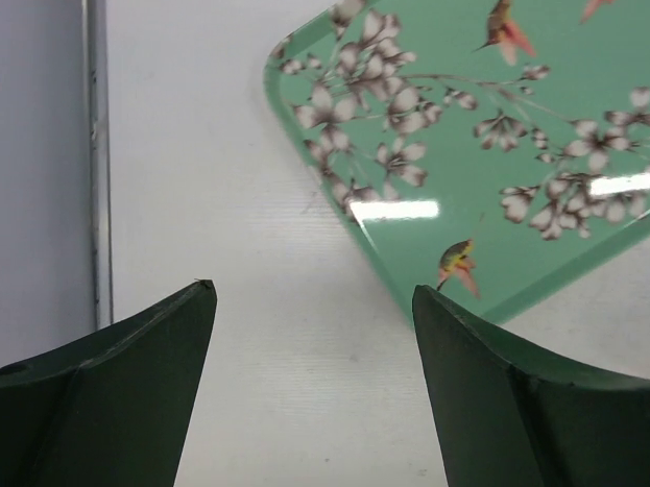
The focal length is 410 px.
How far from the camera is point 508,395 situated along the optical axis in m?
0.070

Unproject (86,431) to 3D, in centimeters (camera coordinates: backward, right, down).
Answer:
(-7.3, -4.3, 3.4)

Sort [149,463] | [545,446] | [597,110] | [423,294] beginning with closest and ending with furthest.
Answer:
[545,446] → [149,463] → [423,294] → [597,110]

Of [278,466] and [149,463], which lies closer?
[149,463]

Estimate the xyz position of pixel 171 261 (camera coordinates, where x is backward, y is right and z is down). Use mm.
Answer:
(-382, -143, 17)

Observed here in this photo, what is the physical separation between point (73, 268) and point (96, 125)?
0.459 ft

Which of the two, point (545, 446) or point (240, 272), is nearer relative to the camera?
point (545, 446)

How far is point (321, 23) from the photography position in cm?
35.9

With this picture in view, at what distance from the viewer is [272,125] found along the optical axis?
0.374 metres

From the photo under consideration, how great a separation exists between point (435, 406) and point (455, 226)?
0.857 feet

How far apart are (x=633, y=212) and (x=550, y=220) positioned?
0.232ft

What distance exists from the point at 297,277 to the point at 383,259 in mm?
79

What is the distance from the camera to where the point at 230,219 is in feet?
1.239

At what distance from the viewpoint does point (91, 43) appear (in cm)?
39.8

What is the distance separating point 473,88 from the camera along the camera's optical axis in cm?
35.7

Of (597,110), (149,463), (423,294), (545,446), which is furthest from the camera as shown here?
(597,110)

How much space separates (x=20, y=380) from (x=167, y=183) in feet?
1.122

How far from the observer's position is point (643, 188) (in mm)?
348

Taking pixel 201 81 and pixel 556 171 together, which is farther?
pixel 201 81

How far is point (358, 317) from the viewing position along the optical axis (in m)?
0.370

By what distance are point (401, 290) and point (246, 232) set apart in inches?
5.87

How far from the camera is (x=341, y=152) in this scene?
0.366 metres

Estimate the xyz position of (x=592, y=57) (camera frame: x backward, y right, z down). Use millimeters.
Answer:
(-349, 230, -160)
